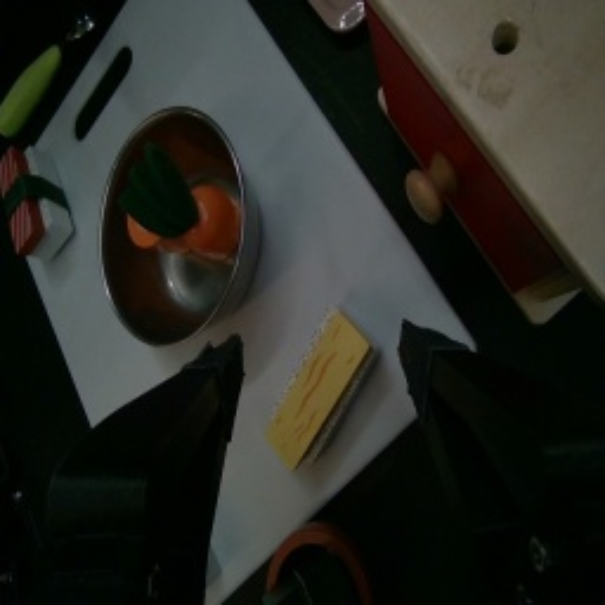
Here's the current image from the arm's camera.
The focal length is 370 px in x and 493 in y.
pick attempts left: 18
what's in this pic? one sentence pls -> A dim wrist-camera view of a gripper over a white cutting board with a metal bowl of toy food and a yellow block on it.
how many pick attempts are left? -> There are 18 pick attempts left.
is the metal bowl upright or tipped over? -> The metal bowl is upright.
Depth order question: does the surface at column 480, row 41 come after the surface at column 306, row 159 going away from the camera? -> no
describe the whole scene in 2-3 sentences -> A white cutting board lies at an angle on a dark surface, holding a metal bowl with orange and green toy food inside and a yellow block with orange streaks. A red and white piece with a dark green band sits near the board's left edge, and a red drawer front with a wooden knob is at the upper right. Two dark gripper fingers reach in from the bottom, and the lighting is low.
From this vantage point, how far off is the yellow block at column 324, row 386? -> Maybe 22.0 centimeters.
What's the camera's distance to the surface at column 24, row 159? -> Its depth is about 34.1 centimeters.
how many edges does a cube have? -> A cube has 12 edges.
